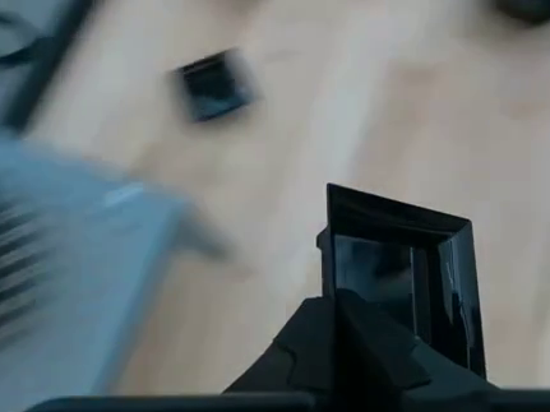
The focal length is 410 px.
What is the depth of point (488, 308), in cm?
34.2
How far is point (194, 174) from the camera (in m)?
0.381
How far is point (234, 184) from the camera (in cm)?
37.7
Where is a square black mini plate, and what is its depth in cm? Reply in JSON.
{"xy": [216, 92], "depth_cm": 39.1}
